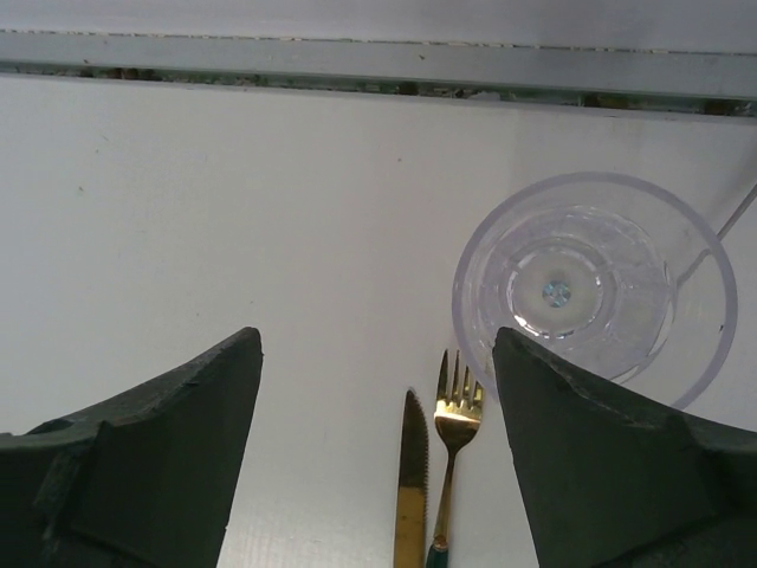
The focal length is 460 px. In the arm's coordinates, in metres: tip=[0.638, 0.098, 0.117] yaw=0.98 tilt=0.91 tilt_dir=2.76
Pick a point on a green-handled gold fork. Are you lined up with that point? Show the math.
Green-handled gold fork: pixel (458, 401)
Where the gripper would land if lowered straight down: (426, 312)
Offset right in the image ~ 0.017 m
Offset up in the image ~ -0.047 m
Image right, in the arm's axes = (cos(yaw), sin(yaw)) = (cos(0.98), sin(0.98)) = (0.557, 0.830)
Image up, in the arm's axes = (-sin(yaw), cos(yaw)) = (-0.830, 0.557)
Move = offset right * image right + offset up * image up = 0.017 * (0.557, 0.830) + (-0.047) * (-0.830, 0.557) = (0.048, -0.012) m
Target = tip + move = (0.638, 0.098) + (0.048, -0.012) = (0.686, 0.086) m
Length of the move = sqrt(0.048**2 + (-0.012)**2) = 0.049 m
Lined up (within 0.02 m)? 0.049 >= 0.02, so no
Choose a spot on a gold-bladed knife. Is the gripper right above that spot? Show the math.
Gold-bladed knife: pixel (414, 454)
Where the gripper would land if lowered straight down: (426, 312)
Offset right in the image ~ -0.007 m
Offset up in the image ~ -0.078 m
Image right, in the arm's axes = (cos(yaw), sin(yaw)) = (cos(0.98), sin(0.98)) = (0.557, 0.830)
Image up, in the arm's axes = (-sin(yaw), cos(yaw)) = (-0.830, 0.557)
Move = offset right * image right + offset up * image up = -0.007 * (0.557, 0.830) + (-0.078) * (-0.830, 0.557) = (0.061, -0.049) m
Target = tip + move = (0.638, 0.098) + (0.061, -0.049) = (0.699, 0.049) m
Length of the move = sqrt(0.061**2 + (-0.049)**2) = 0.078 m
Lined up (within 0.02 m)? 0.078 >= 0.02, so no
